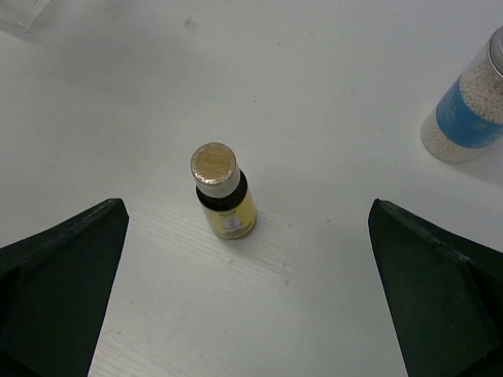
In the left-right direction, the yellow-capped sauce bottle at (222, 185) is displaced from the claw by 1.4 cm left.
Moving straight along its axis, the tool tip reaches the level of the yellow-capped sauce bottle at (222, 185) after 6.2 cm.
